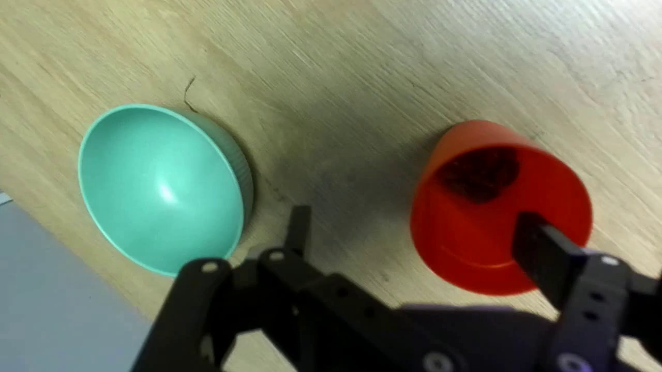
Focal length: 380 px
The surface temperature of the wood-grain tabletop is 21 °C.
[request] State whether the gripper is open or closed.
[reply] The gripper is open.
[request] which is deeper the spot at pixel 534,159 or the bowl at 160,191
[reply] The bowl at 160,191 is the farther one.
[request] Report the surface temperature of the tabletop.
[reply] The tabletop's surface temperature is 21 °C.
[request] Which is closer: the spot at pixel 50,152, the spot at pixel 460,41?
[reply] The spot at pixel 460,41.
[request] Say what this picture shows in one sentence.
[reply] The picture shows a black gripper over a wood-grain surface holding a teal bowl-shaped container and a red cup.
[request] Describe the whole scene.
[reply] A teal bowl-shaped container and a red cup sit on a light wood-grain surface, with something dark inside the red cup. Black gripper fingers reach in from the bottom of the view, one of them overlapping the red cup. A plain grey area shows at the lower left.
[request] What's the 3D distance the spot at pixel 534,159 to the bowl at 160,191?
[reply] roughly 12.6in
